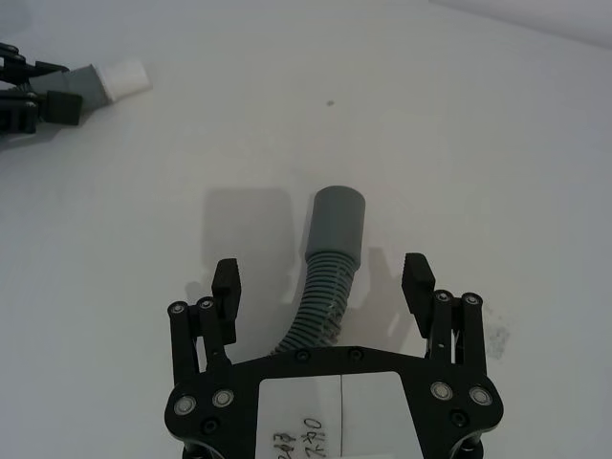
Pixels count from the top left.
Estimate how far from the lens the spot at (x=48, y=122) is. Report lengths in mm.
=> Approximately 220 mm.
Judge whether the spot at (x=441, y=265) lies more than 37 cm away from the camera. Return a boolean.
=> False
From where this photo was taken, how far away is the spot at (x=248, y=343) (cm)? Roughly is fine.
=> Its depth is about 18 cm.
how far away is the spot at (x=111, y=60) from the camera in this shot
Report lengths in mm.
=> Its depth is about 270 mm.
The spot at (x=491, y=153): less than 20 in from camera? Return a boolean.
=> True
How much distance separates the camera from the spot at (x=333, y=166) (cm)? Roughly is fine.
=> Estimated at 24 cm.
